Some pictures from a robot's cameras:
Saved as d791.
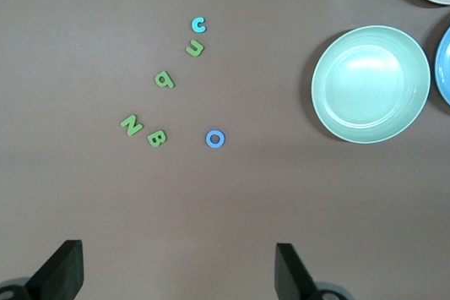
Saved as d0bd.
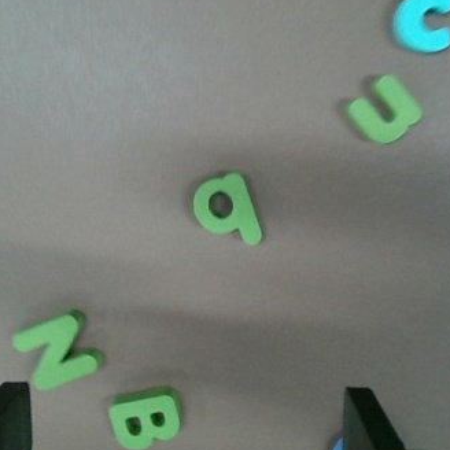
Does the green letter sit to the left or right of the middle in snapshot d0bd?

left

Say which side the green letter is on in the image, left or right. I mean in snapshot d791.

left

